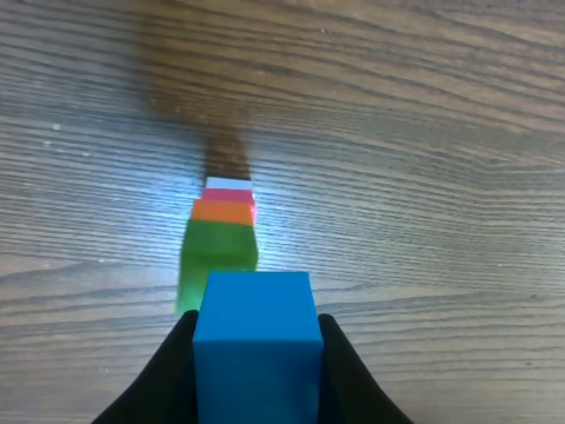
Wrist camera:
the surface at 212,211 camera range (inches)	6.1
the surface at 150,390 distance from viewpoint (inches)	2.4
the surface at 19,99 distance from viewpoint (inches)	7.7
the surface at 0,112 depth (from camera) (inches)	7.7
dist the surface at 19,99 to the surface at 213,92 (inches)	4.0
